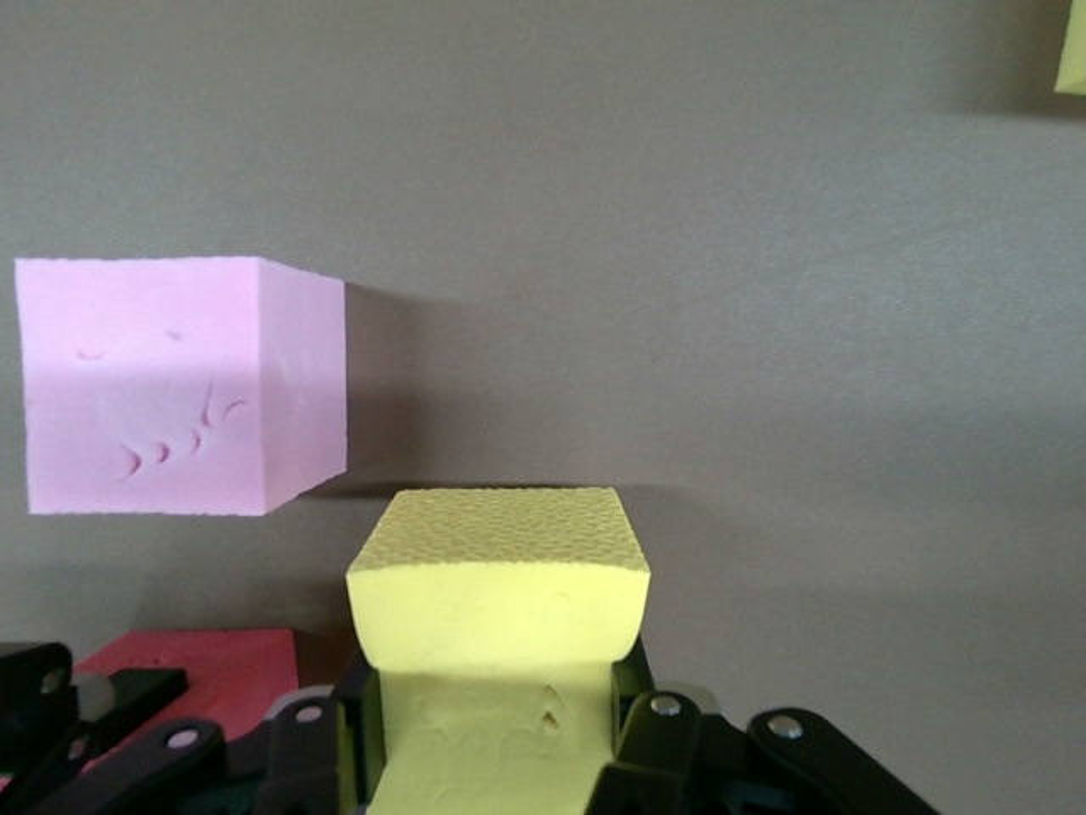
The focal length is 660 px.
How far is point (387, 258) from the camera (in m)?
0.211
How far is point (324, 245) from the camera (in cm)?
21.2
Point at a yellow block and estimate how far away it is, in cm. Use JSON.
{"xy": [499, 612], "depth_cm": 13.0}
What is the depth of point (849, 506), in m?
0.210
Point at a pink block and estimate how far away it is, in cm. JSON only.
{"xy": [179, 387], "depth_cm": 15.7}
